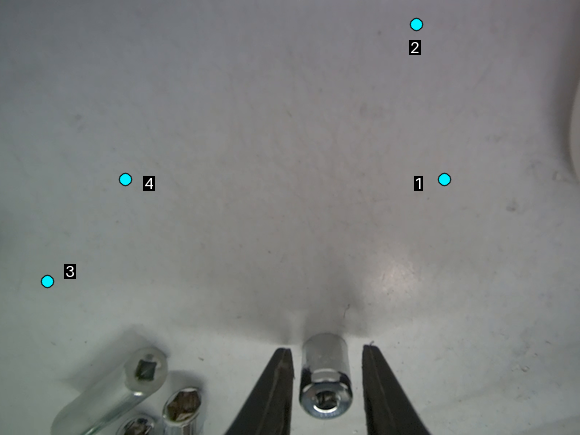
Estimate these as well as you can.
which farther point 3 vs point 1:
point 3
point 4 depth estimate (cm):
8
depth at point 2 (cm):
6
